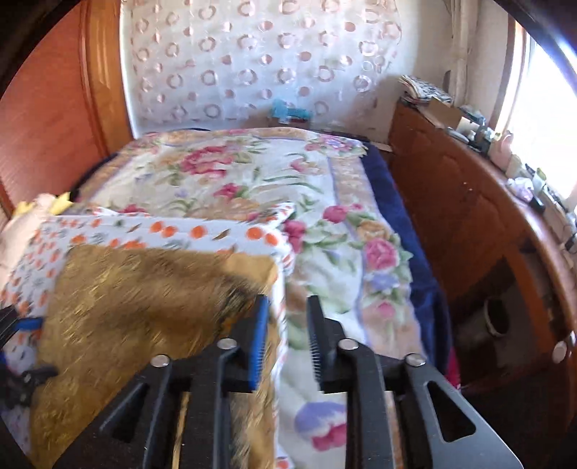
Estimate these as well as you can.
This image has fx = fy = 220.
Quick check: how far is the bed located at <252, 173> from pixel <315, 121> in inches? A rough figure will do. 45 inches
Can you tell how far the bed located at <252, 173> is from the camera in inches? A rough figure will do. 33 inches
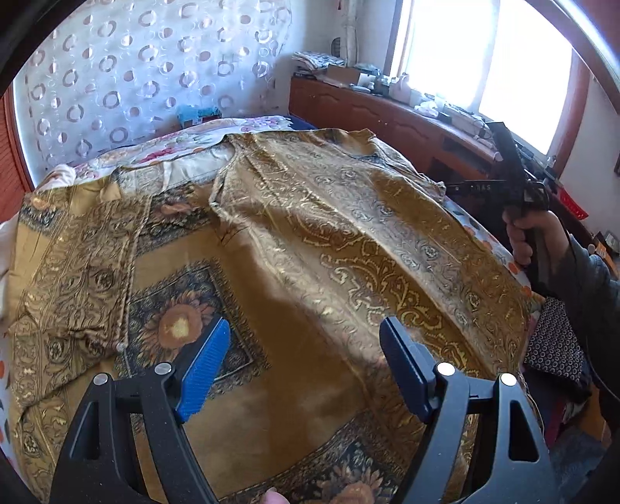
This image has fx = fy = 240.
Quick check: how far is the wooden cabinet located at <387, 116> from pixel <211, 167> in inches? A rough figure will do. 54 inches
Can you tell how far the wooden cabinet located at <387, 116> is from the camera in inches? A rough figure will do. 48 inches
